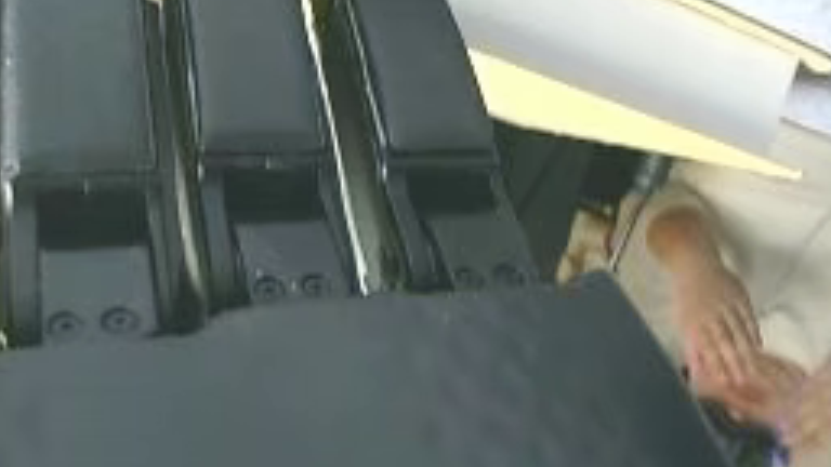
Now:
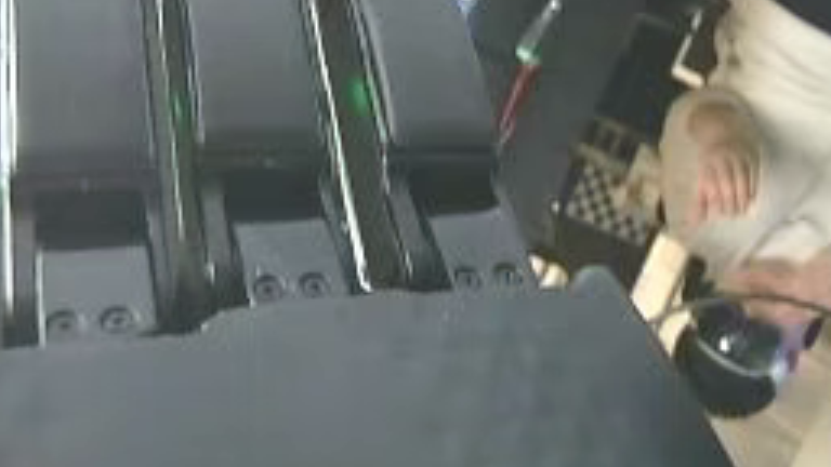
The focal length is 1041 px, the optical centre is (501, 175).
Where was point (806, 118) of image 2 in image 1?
[774, 210]
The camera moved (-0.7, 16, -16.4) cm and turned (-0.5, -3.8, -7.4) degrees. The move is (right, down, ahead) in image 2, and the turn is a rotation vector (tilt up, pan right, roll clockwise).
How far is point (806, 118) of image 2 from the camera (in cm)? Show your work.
In image 1: (774, 210)
Lens distortion: small
Without the rotation = (774, 210) rotated by (0.5, 3.8, 7.4) degrees = (842, 242)
Disparity in y = 242 - 118 = 124 px
Pixels from centre = 242 - 175 = 67 px
Depth = (focal length * move down - pixels from centre * move ahead) / disparity = (1041 * 16 - 67 * (-16.4)) / 124 = (16656 - (-1098.8)) / 124 = 17754.8 / 124 = 143.2 cm
